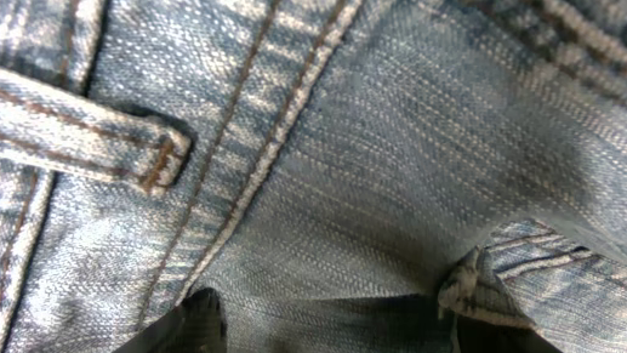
What's the distance to the point at (414, 5) from the camera position? Use a full sentence.
The camera sees the point at (414, 5) at a depth of 69 millimetres.
What's the distance to the point at (154, 285) from the camera position? Use a full sentence.
The camera sees the point at (154, 285) at a depth of 95 millimetres.
What's the distance to the point at (305, 319) from the camera position? Use a full sentence.
The camera sees the point at (305, 319) at a depth of 105 millimetres.
What's the distance to the point at (468, 341) from the camera position? Use a full sentence.
The camera sees the point at (468, 341) at a depth of 85 millimetres.
What's the distance to the point at (325, 89) from the camera position? Use a full sentence.
The camera sees the point at (325, 89) at a depth of 78 millimetres.
What's the distance to the point at (398, 237) from the camera position? Use a full sentence.
The camera sees the point at (398, 237) at a depth of 92 millimetres.
If you measured straight from the point at (233, 285) to the point at (325, 89) with a ruler, what would you get? Use a full sentence.
Measured in 3D, the distance from the point at (233, 285) to the point at (325, 89) is 52 millimetres.
